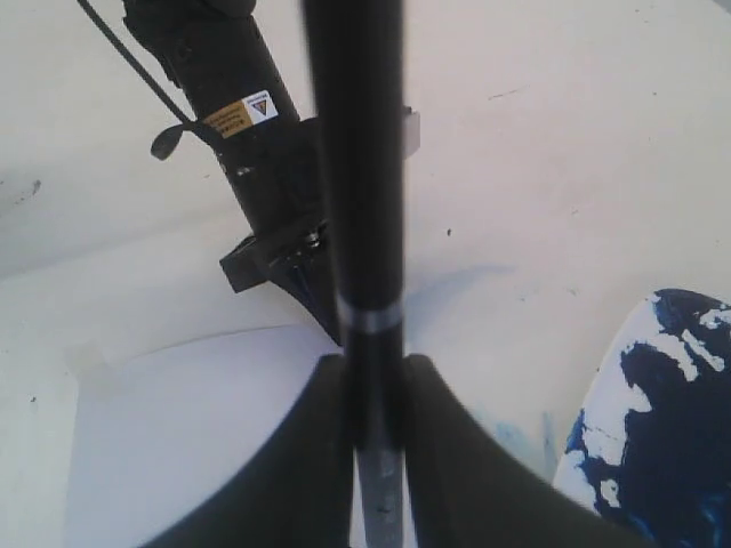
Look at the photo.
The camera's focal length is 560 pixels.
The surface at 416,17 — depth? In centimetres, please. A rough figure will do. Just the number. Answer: 62
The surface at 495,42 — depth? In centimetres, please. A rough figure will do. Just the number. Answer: 58
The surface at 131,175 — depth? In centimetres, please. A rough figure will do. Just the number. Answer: 50
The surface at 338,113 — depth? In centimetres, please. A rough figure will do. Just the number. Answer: 6
